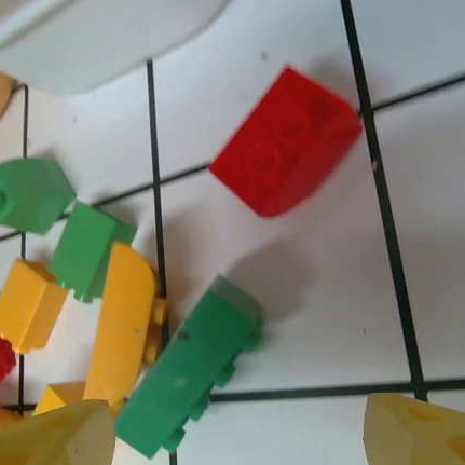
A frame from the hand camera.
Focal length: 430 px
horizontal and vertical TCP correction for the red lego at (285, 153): 0.018 metres right; 0.040 metres up
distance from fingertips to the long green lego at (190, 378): 0.053 metres
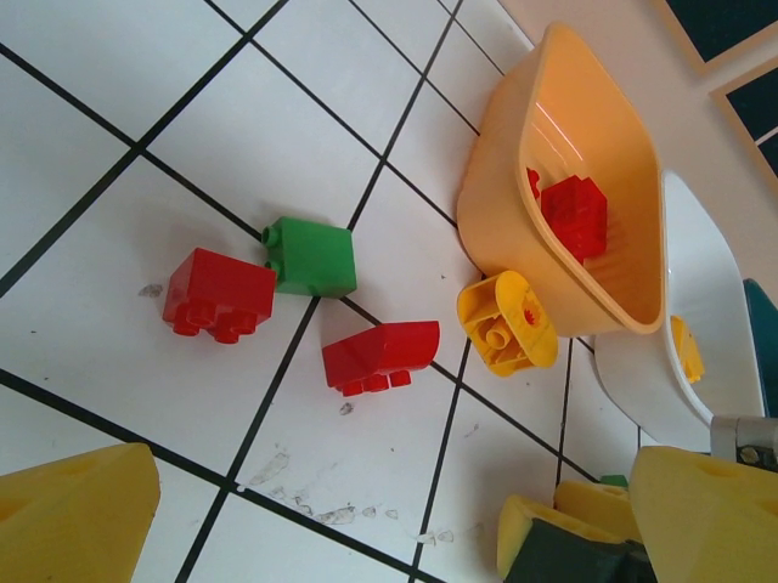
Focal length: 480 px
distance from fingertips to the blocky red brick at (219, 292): 0.103 metres
